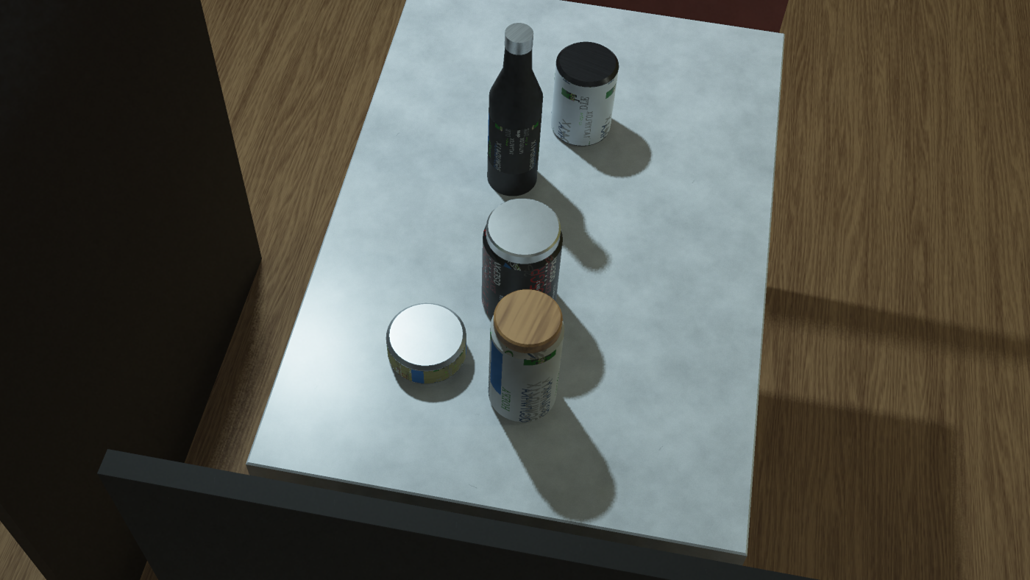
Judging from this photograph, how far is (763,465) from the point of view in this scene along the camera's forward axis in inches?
80.74

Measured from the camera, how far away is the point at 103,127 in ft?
4.895

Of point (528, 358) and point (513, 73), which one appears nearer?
point (528, 358)

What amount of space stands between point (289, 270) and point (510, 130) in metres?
1.041

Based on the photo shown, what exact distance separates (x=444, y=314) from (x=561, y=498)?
233 mm

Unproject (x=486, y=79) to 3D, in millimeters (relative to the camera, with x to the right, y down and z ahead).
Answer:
(-36, -268, 1513)

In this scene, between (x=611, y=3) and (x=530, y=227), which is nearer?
(x=530, y=227)

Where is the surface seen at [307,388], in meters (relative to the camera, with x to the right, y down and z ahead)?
(-0.219, 0.104, 1.247)

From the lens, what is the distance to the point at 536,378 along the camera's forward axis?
1157mm

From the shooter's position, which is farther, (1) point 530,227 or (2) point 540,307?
(1) point 530,227

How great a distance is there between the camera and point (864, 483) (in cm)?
203.8

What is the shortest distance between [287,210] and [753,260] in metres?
1.217

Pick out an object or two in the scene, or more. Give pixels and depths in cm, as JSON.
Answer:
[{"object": "can", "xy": [426, 343], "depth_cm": 124.3}]

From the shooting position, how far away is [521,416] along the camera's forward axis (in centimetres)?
121.6

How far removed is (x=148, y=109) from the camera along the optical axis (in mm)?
1620

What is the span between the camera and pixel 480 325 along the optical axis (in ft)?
4.263

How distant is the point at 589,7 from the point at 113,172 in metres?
0.666

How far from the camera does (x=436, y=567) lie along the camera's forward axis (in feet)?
2.892
